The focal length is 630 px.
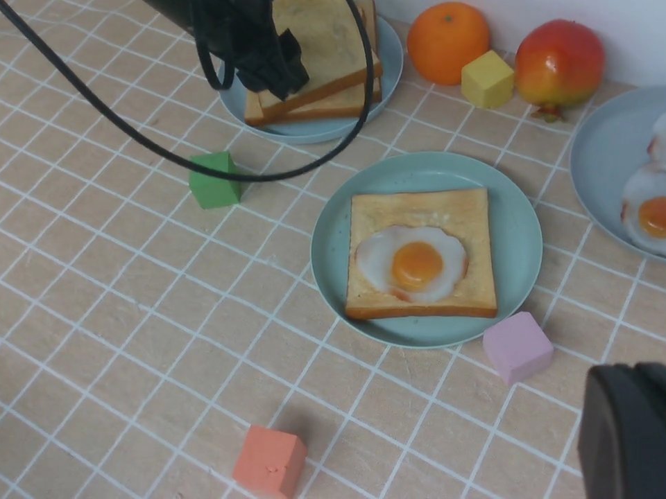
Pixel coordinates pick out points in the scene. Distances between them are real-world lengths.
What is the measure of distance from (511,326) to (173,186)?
343 millimetres

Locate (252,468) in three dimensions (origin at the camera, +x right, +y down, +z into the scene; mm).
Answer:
(-53, 145, 419)

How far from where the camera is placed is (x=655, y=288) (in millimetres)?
471

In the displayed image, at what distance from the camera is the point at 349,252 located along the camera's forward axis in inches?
20.30

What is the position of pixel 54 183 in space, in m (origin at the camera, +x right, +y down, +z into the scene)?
(-0.269, -0.064, 0.634)

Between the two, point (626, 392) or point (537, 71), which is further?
point (537, 71)

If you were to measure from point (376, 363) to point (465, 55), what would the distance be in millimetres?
302

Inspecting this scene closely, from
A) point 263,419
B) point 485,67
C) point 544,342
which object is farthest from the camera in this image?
point 485,67

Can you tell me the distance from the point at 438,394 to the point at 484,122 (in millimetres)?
271

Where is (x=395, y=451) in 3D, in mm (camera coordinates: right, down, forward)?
(44, 143, 440)

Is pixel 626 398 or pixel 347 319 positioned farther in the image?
pixel 347 319

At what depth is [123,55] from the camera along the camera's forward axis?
0.721 m

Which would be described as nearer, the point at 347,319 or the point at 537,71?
the point at 347,319

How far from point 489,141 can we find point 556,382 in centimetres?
23.7

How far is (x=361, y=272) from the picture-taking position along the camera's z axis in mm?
499

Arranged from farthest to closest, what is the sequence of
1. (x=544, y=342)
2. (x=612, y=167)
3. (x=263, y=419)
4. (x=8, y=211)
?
(x=8, y=211) > (x=612, y=167) > (x=263, y=419) > (x=544, y=342)

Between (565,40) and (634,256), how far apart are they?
189mm

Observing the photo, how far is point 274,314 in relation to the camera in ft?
1.692

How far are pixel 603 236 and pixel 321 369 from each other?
253 millimetres

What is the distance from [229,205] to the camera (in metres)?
0.585

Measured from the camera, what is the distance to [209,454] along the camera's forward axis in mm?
462

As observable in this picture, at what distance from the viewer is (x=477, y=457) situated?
428 mm

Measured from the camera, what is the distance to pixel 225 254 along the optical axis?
0.557 metres
